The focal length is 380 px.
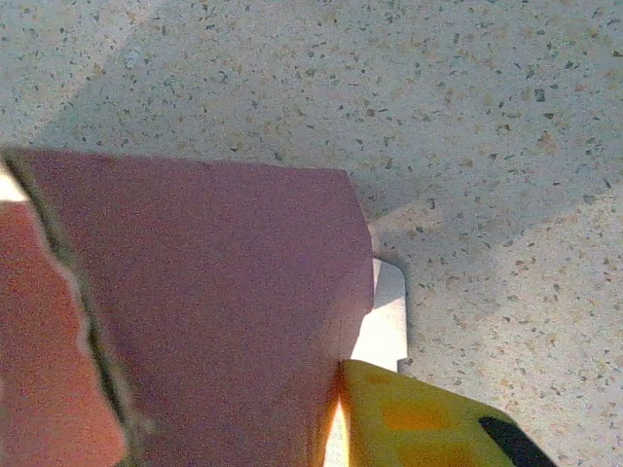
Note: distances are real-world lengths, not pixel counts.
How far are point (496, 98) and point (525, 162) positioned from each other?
0.082 feet

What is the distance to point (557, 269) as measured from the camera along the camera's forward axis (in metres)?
0.136

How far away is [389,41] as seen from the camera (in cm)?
14.2

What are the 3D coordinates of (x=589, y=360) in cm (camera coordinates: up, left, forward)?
(-4.5, -10.0, 13.7)

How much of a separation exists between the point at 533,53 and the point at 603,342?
0.105m

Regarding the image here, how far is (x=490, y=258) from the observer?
0.141 m

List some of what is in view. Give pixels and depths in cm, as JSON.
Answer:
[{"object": "pink panel", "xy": [214, 292], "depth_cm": 5.6}]

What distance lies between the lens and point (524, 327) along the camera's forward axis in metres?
0.141

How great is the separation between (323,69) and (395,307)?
98 mm

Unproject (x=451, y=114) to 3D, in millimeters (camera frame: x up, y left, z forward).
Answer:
(45, -51, 139)

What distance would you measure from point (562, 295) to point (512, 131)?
62 mm

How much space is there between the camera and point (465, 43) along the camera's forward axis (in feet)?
0.446

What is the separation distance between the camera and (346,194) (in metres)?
0.142

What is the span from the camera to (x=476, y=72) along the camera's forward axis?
0.446ft

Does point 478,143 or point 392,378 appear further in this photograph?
point 478,143

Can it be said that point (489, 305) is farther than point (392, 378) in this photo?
Yes

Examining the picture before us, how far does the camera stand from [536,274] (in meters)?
0.138
